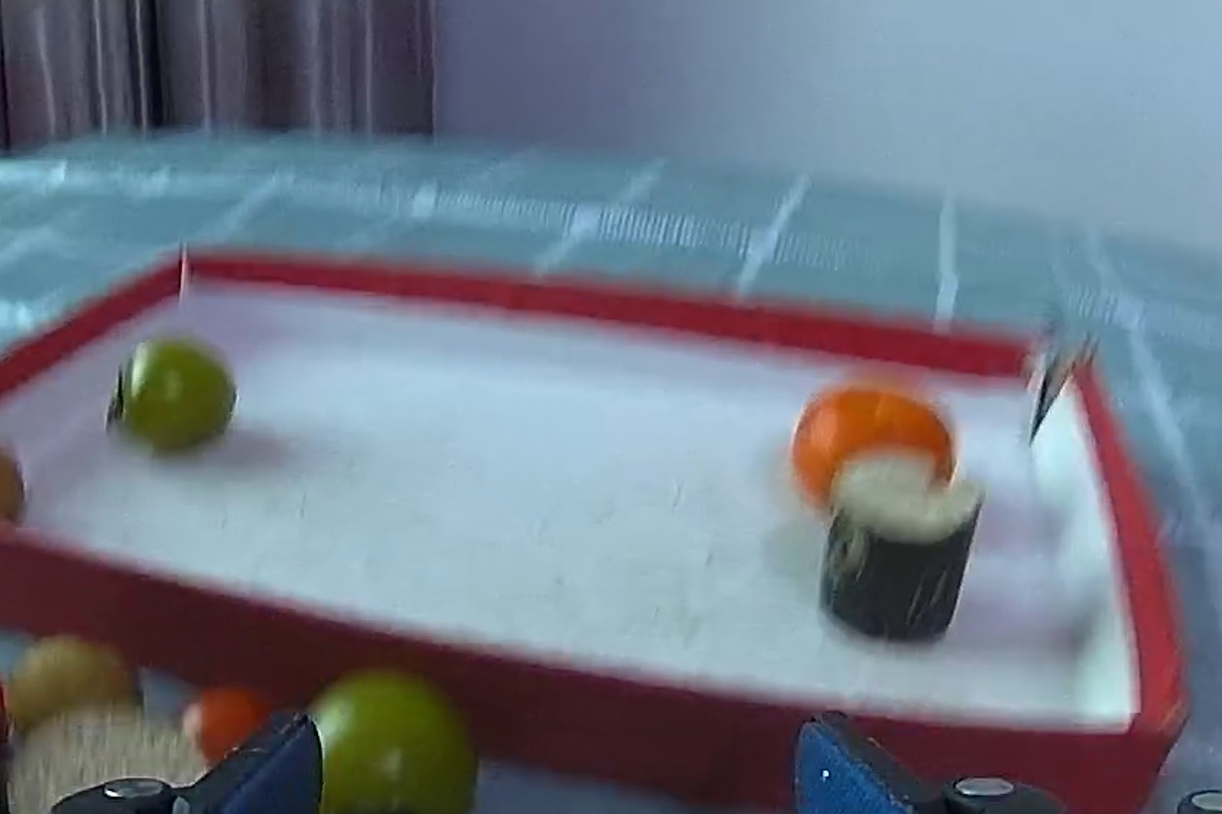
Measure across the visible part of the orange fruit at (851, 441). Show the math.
Real size ≈ 4.5 cm
Edges: (788, 457), (944, 419)
Apparent size = √((944 − 788)² + (457 − 419)²) = 161 px
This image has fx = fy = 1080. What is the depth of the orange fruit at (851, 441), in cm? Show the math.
Distance from the camera = focal length × real size ÷ apparent size = 1080 × 4.5 ÷ 161 = 30.2 cm
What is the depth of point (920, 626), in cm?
24.1
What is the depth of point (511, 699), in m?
0.20
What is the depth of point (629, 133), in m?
1.31
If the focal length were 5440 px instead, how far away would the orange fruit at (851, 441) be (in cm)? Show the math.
Distance from the camera = focal length × real size ÷ apparent size = 5440 × 4.5 ÷ 161 = 152.0 cm
